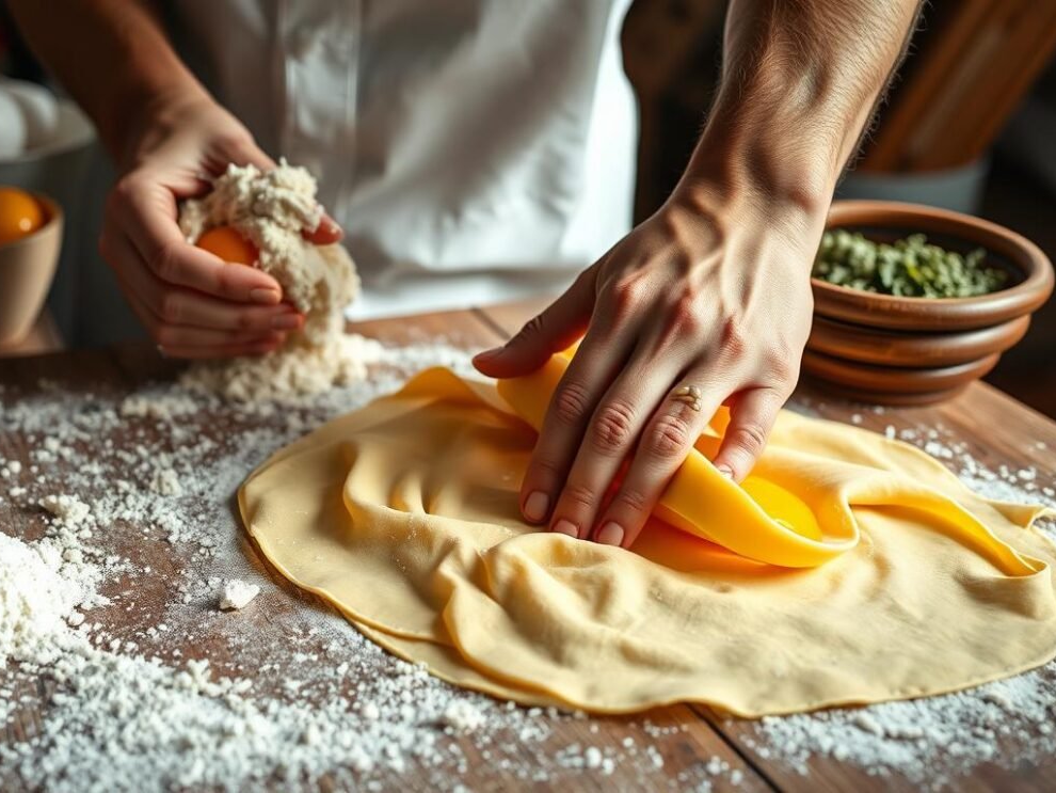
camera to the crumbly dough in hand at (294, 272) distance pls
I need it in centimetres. The camera is 109.0 cm from the crumbly dough in hand at (294, 272).
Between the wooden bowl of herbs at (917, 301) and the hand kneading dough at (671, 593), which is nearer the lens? Pretty sure it's the hand kneading dough.
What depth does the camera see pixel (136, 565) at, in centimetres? Maybe 94.0 cm.
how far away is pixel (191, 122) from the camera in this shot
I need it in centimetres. It's about 113.5 cm away.
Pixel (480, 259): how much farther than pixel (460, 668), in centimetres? by 41.5 cm
